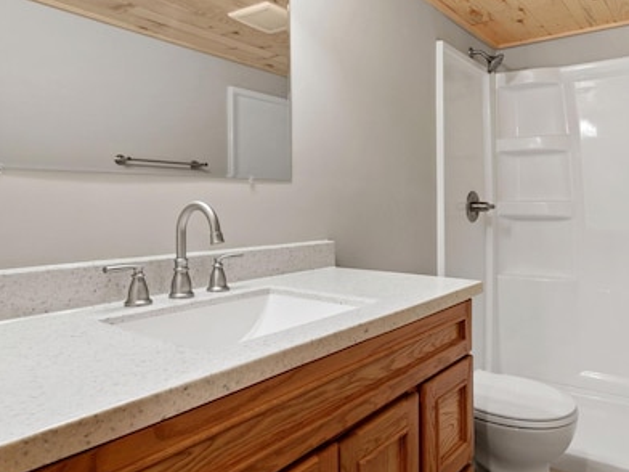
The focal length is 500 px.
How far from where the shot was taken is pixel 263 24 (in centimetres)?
150

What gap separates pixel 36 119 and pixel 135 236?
0.32 meters

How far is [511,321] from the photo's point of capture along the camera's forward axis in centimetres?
283

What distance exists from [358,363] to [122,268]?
0.58 meters

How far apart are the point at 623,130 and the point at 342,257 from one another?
1.77 meters

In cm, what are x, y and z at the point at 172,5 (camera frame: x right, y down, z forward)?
(-35, -59, 130)

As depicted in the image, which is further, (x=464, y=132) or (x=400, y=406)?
(x=464, y=132)

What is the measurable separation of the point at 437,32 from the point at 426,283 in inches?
59.1

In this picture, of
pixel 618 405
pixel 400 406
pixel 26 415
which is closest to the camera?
pixel 26 415

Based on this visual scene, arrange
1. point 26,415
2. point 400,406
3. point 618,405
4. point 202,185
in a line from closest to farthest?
1. point 26,415
2. point 400,406
3. point 202,185
4. point 618,405

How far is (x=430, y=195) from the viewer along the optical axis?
225 centimetres

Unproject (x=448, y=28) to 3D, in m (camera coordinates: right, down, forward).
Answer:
(0.67, -1.04, 2.37)

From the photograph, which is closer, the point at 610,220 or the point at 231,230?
the point at 231,230

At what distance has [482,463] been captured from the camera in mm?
1739

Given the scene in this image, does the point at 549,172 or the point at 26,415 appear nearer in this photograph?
the point at 26,415

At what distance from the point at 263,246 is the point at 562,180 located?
6.36 feet

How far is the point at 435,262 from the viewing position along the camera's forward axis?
7.51 ft

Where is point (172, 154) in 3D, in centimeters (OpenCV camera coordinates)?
(-35, -21, 130)

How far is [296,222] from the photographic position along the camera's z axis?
1619 mm

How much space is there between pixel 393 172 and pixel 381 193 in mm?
128

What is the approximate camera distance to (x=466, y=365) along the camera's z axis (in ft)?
4.22

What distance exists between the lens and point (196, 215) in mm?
1364

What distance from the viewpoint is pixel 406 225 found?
6.87ft
